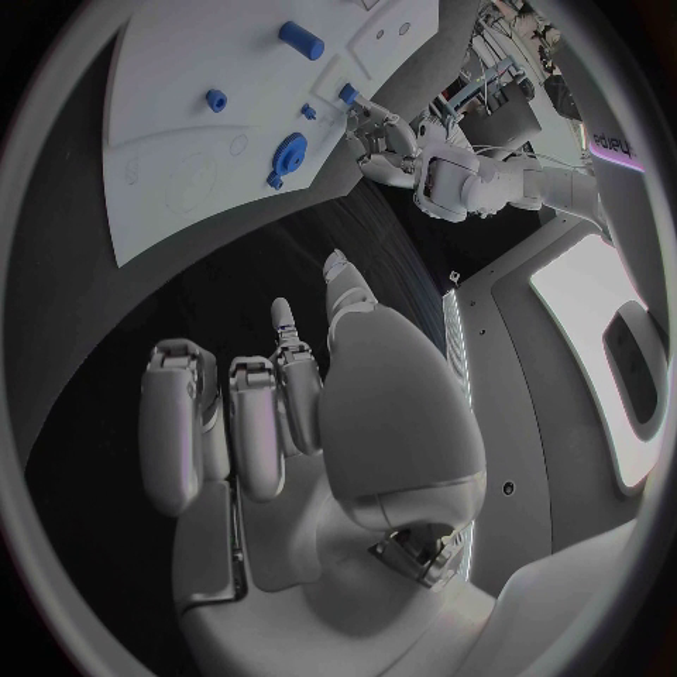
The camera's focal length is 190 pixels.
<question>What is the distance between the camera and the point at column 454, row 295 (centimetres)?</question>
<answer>246.0</answer>
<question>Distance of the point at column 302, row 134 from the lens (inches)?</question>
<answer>8.8</answer>
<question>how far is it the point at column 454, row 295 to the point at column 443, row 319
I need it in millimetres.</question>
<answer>423</answer>
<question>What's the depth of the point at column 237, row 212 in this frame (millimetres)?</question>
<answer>263</answer>
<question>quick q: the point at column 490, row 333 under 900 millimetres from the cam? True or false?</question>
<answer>False</answer>
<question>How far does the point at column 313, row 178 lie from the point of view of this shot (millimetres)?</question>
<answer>387</answer>
